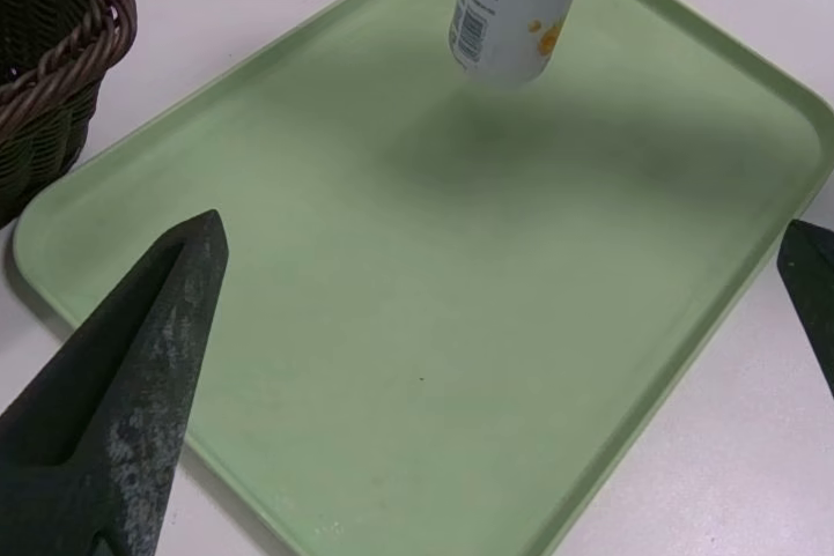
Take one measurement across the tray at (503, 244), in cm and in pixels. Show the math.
True size ≈ 27.2 cm
Edge pixels: (217, 80), (655, 408)
Size in the image = √((655 − 217)² + (408 − 80)²) = 547 px
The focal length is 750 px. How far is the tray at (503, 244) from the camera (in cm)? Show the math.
Depth = focal length × true size / size in the image = 750 × 27.2 / 547 = 37.3 cm
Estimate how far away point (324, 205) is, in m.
0.367
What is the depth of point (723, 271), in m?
0.382
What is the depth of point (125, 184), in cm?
35.7
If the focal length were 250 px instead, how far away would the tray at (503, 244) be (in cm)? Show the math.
Depth = focal length × true size / size in the image = 250 × 27.2 / 547 = 12.4 cm
